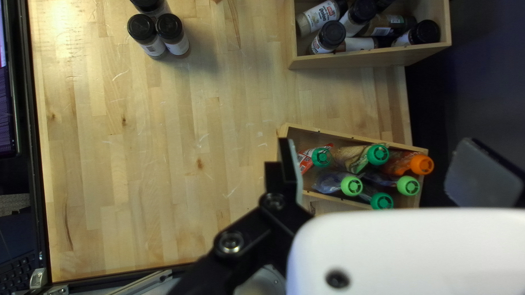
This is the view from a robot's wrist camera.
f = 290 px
In this image, would the keyboard at column 17, row 268 be right or left of the wooden box at column 309, row 136?

Left.

Does the bottle at column 141, row 26 span more than 2 centimeters in width? Reply YES or NO.

YES.

Taking the orange cap at column 422, row 163 as the starting point, is the bottle at column 141, row 26 up or down in the frame?

Up.

Horizontally, relative to the bottle at column 141, row 26, is the keyboard at column 17, row 268 left or right in the picture?

Left.

If the robot picked up the wooden box at column 309, row 136, would it need to carry it left or right to reach the orange cap at column 422, row 163?

Right.

To get the bottle at column 141, row 26 onto the wooden box at column 309, row 136, is the required image direction down or up?

Down.

Against the keyboard at column 17, row 268, is the orange cap at column 422, row 163 down or up in the picture?

Up.

